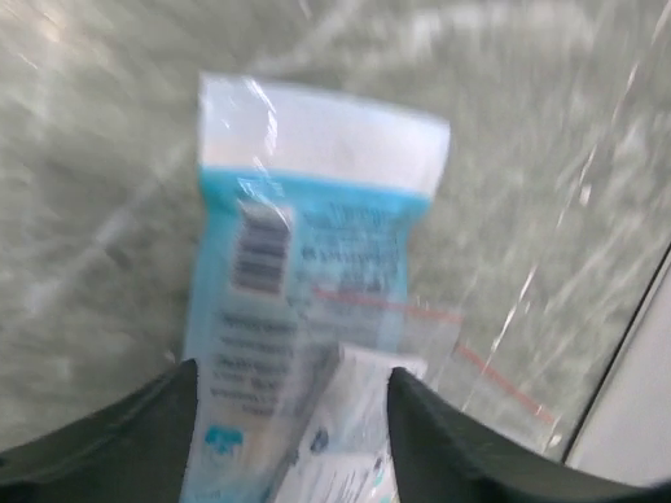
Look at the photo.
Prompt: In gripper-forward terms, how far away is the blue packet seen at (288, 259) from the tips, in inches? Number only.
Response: 1.7

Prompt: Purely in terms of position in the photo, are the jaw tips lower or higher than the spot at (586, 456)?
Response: higher

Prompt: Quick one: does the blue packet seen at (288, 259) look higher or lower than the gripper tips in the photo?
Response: higher

